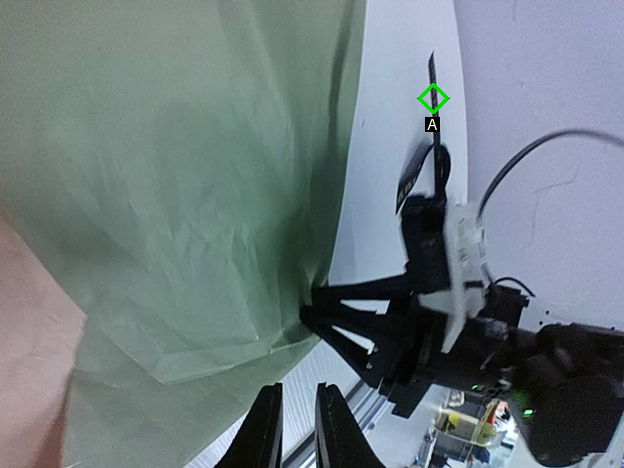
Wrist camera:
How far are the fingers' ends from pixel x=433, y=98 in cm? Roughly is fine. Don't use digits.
Forty-three centimetres.
